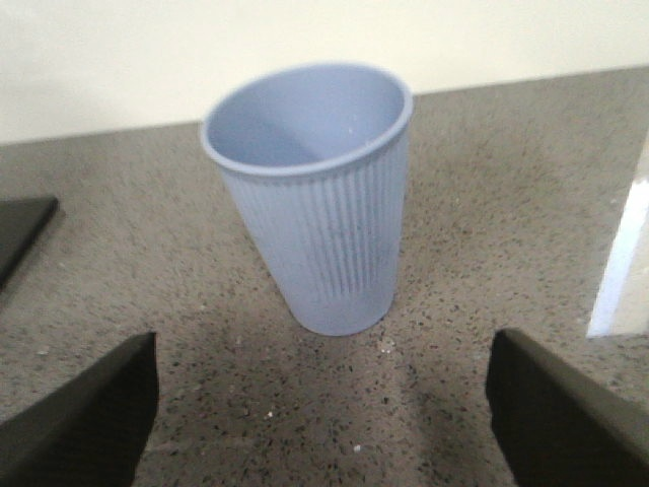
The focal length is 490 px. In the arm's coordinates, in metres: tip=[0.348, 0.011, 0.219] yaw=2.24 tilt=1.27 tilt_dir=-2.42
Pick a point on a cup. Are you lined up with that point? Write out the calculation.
Cup: at (313, 203)
Where the gripper would land if it went straight down: below the picture
Gap right in the picture ≈ -0.004 m
Gap up in the picture ≈ 0.069 m
Picture right, in the arm's axes = (cos(yaw), sin(yaw)) = (cos(2.24), sin(2.24)) = (-0.620, 0.784)
Picture up, in the arm's axes = (-sin(yaw), cos(yaw)) = (-0.784, -0.620)
Move = gap right * picture right + gap up * picture up = -0.004 * (-0.620, 0.784) + 0.069 * (-0.784, -0.620) = (-0.052, -0.046) m
Goal = tip + move = (0.348, 0.011) + (-0.052, -0.046) = (0.296, -0.035) m
Distance to move = sqrt((-0.052)^2 + (-0.046)^2) = 0.069 m
Lined up (within 0.02 m)? 0.069 >= 0.02, so no
